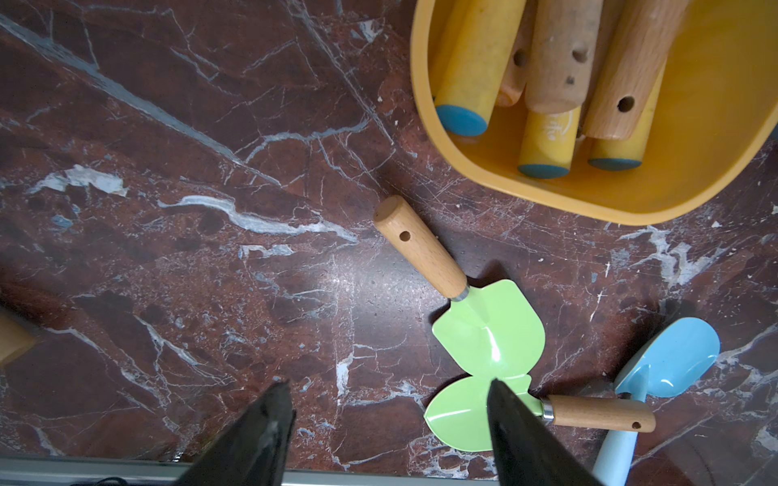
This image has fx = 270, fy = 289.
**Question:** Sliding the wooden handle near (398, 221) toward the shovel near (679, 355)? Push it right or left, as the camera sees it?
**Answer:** Right

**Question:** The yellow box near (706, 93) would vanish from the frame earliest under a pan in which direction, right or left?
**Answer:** Left

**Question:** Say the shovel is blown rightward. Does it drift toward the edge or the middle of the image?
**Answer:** The edge

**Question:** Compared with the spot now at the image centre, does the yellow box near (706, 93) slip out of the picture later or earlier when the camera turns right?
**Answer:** Later

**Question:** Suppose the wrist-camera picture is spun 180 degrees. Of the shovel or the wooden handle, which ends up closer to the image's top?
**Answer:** The shovel

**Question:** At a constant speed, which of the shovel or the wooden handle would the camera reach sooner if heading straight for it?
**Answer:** The wooden handle

